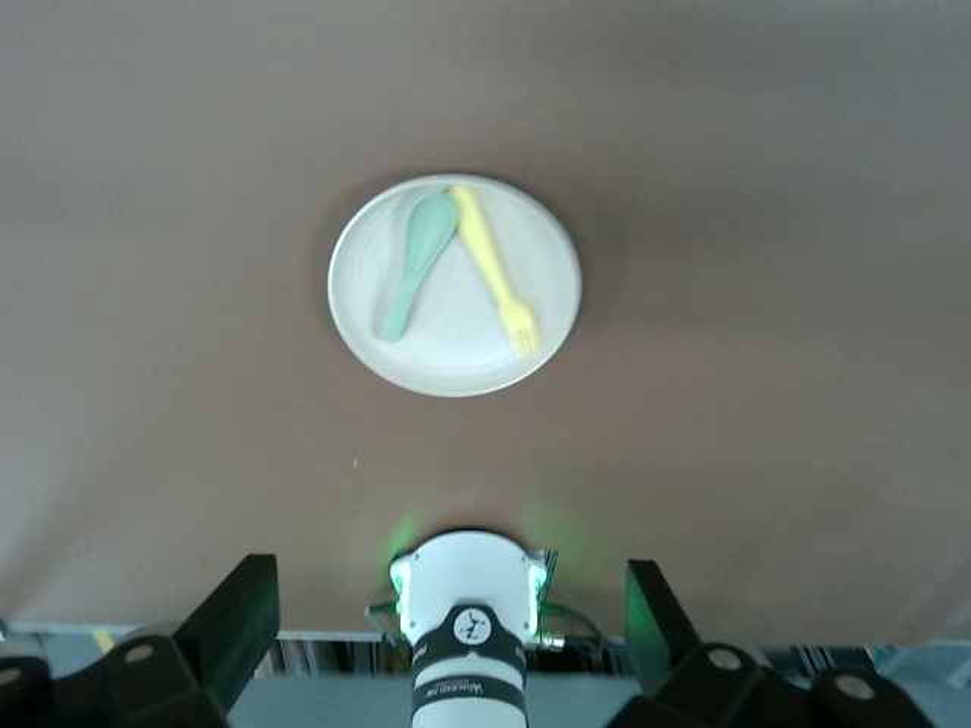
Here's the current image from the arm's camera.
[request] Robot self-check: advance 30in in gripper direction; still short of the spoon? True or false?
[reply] false
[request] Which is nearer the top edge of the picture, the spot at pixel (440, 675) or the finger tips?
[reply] the finger tips
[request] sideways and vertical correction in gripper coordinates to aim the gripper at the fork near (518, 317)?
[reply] 1.3in right, 3.0in up
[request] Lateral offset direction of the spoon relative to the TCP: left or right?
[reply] left
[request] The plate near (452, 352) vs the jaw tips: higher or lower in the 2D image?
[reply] higher
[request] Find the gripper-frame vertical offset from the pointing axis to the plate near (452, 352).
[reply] 1.8in up
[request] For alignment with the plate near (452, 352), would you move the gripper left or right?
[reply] left
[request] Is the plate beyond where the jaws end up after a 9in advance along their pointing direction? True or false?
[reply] true
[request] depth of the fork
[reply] about 19.6in
